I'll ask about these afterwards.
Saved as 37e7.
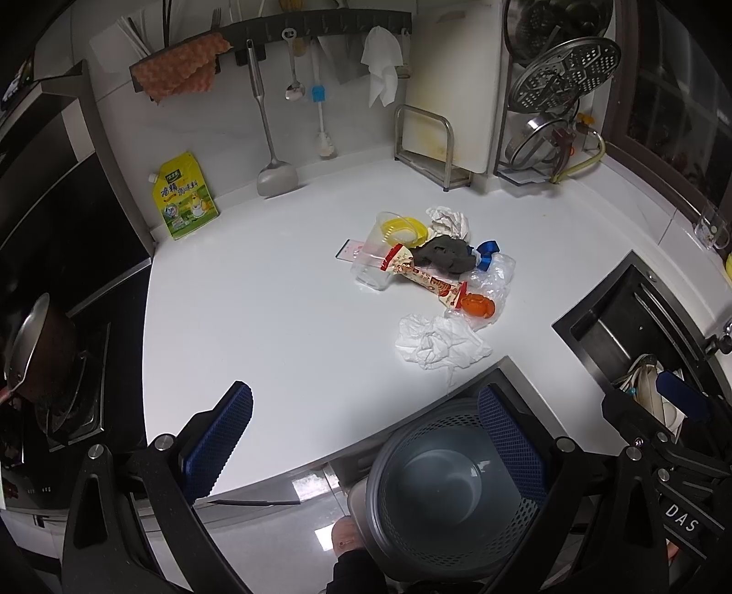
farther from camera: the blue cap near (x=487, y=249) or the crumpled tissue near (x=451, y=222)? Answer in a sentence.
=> The crumpled tissue lies farther out.
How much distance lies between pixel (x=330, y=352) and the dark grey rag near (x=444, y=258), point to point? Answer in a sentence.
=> That's roughly 0.192 m.
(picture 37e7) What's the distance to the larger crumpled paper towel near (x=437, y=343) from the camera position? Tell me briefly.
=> 0.324 m, roughly.
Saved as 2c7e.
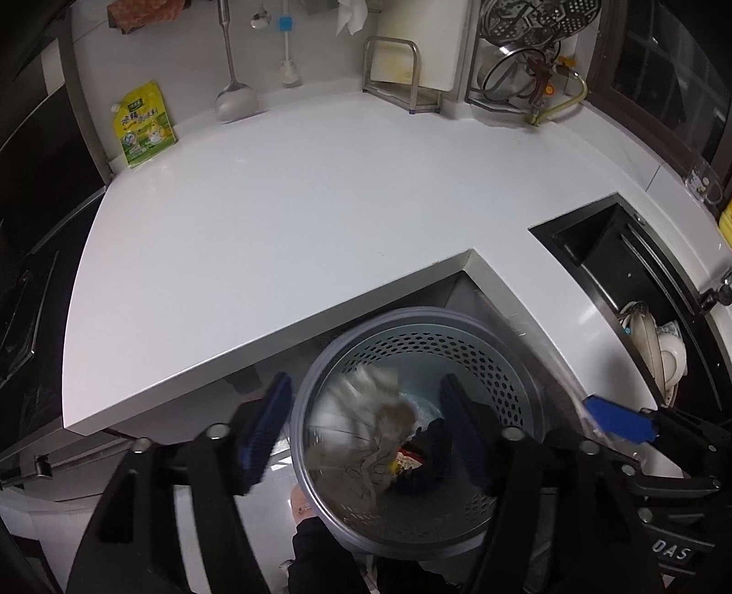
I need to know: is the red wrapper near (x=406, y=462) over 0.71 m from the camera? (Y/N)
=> N
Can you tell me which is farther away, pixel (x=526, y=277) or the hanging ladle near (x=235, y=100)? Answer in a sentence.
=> The hanging ladle near (x=235, y=100) is deeper.
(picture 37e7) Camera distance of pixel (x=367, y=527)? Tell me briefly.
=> 0.413 m from the camera.
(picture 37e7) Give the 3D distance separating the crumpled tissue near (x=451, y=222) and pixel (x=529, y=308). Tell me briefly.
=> Just about 0.182 m.
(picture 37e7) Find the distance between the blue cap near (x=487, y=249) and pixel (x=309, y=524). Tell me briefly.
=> Estimated: 1.052 m.
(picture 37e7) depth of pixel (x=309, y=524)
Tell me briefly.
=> Looks like 0.785 m.
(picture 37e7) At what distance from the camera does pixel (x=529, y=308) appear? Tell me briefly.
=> Around 0.367 m.
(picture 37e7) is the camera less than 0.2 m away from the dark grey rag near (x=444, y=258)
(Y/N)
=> N
